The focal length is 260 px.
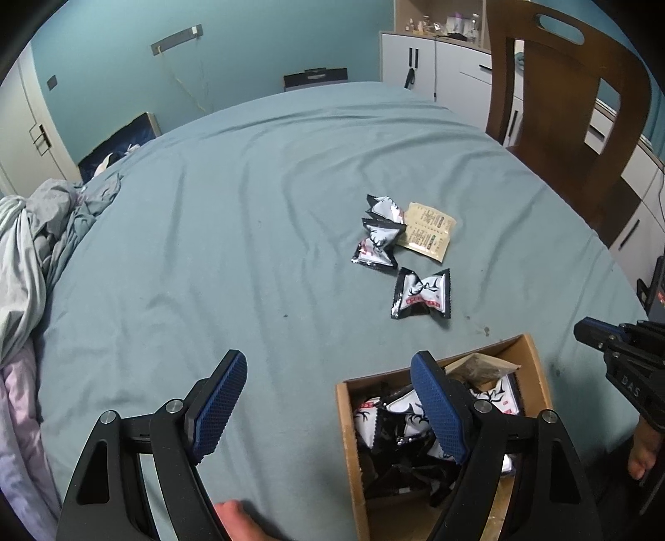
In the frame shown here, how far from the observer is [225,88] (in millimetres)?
1224

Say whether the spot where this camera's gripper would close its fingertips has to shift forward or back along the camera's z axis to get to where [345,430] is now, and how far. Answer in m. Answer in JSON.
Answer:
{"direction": "forward", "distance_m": 0.020}

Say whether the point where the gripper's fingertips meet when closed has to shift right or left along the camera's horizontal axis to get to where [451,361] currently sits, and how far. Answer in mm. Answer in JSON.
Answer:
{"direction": "right", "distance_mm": 94}

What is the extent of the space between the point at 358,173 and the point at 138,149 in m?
0.86

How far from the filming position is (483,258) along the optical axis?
301 mm

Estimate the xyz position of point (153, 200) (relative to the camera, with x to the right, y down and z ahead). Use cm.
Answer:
(-37.4, -17.8, 43.1)

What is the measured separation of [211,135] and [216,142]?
0.07m

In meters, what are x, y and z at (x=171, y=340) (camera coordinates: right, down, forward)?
(-0.191, 0.067, 0.263)

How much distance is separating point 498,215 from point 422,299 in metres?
0.24

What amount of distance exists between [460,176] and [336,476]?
49.1cm

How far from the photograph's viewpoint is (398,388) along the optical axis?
0.20m

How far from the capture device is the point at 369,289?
291 mm

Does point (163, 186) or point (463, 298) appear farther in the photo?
point (163, 186)

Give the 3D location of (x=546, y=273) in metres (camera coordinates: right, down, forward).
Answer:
(0.321, -0.017, 0.279)

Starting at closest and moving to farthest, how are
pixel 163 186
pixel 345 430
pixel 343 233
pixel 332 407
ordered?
pixel 345 430
pixel 332 407
pixel 343 233
pixel 163 186

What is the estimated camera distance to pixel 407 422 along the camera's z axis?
0.16 m

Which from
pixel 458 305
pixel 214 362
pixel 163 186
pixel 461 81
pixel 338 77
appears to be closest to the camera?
pixel 214 362

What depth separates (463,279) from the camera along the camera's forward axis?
0.946 ft

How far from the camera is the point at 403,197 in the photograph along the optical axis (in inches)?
14.57

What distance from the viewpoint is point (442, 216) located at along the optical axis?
13.29 inches

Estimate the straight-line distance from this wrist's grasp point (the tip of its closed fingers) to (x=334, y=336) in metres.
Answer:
0.14

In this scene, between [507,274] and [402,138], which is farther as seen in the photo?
[402,138]

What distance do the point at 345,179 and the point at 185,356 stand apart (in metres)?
0.35

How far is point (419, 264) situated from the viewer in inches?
11.95

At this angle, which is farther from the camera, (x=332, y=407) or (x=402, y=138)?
(x=402, y=138)

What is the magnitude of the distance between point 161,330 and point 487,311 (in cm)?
40.1

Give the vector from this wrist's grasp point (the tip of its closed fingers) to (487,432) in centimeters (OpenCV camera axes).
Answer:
(4.9, 1.0, -7.3)
